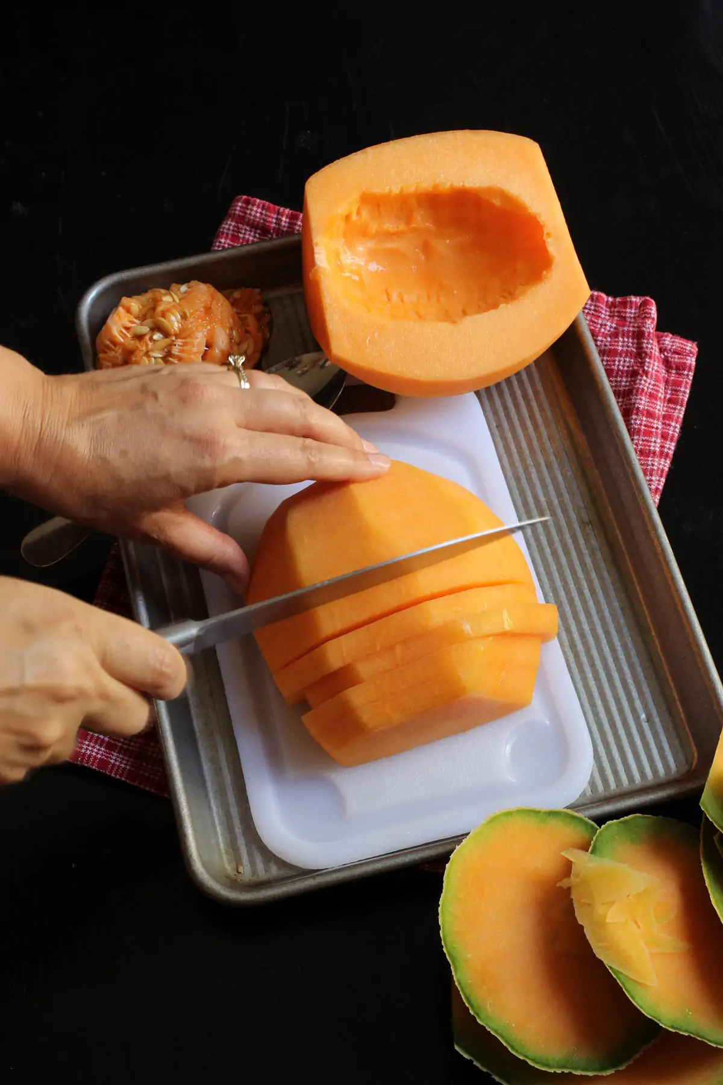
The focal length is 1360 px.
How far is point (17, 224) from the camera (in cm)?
89.9
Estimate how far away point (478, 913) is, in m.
0.68
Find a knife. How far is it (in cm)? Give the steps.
Location: (324, 591)
Opposite edges: (172, 644), (545, 516)
Apparent size = √((545 - 172)² + (644 - 516)²) = 394 px
True size ≈ 19.7 cm
Distance from the camera = focal length · true size / apparent size = 1360 · 19.7 / 394 = 68.0 cm
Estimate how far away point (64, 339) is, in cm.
86.6
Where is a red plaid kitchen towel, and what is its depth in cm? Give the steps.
Location: (631, 383)
Opposite edges: (81, 735), (652, 318)
Apparent size = √((652 - 81)² + (735 - 318)²) = 707 px
True size ≈ 43.1 cm
Distance from the camera = focal length · true size / apparent size = 1360 · 43.1 / 707 = 82.9 cm
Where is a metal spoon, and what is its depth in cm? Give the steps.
Location: (291, 370)
Opposite edges: (24, 556), (333, 363)
Apparent size = √((333 - 24)² + (556 - 363)²) = 364 px
True size ≈ 21.1 cm
Distance from the camera = focal length · true size / apparent size = 1360 · 21.1 / 364 = 78.8 cm
